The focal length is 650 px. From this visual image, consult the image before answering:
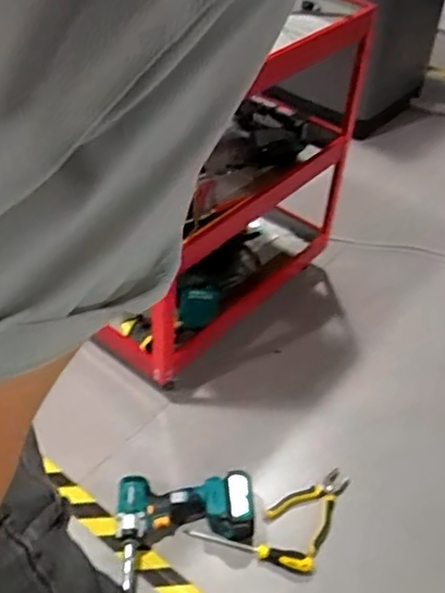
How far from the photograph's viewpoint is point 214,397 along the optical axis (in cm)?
150.2

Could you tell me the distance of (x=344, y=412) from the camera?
1496 millimetres

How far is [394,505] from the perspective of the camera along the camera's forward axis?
130.7 centimetres

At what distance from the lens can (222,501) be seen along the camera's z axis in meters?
1.217

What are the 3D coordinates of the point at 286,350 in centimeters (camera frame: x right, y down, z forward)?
(16.3, 13.8, 162.9)

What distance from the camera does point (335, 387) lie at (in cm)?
152.9

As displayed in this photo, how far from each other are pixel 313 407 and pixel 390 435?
18.4 cm

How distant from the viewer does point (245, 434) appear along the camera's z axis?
1.413m

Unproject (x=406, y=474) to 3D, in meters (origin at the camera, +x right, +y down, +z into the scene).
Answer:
(0.398, 0.386, 1.381)

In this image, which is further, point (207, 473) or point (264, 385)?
point (264, 385)

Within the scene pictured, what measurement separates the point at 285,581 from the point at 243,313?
0.726 m

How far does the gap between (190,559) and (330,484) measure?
0.313 m

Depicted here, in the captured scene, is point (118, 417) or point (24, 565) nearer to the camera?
point (24, 565)

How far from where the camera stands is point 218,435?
1406 mm

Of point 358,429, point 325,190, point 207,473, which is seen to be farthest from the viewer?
point 325,190

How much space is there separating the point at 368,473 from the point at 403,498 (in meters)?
0.086

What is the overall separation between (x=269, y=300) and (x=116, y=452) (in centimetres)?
61.0

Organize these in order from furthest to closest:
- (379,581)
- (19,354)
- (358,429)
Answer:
(358,429)
(379,581)
(19,354)

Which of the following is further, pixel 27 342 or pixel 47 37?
pixel 27 342

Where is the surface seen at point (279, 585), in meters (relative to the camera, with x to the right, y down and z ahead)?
(0.102, 0.517, 1.155)

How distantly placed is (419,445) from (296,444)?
0.291m

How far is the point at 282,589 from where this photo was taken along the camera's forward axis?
45.42 inches

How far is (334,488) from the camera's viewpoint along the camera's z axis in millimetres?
1296
